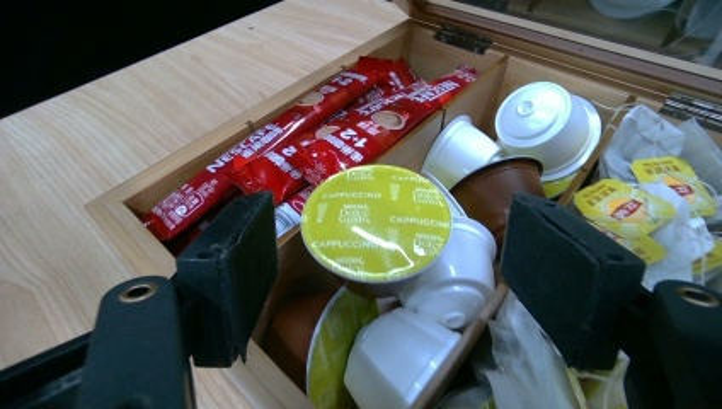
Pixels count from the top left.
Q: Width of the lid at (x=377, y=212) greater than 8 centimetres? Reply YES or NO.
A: NO.
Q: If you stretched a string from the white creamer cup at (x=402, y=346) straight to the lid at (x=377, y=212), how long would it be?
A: 4.7 centimetres.
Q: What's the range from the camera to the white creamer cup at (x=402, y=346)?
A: 12.5 centimetres.
